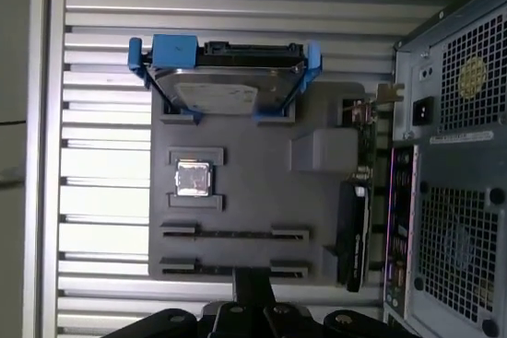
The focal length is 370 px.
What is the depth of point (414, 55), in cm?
35.5
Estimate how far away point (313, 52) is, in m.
0.211
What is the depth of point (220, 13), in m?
0.376
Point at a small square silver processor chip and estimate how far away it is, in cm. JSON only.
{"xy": [193, 173], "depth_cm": 35.9}
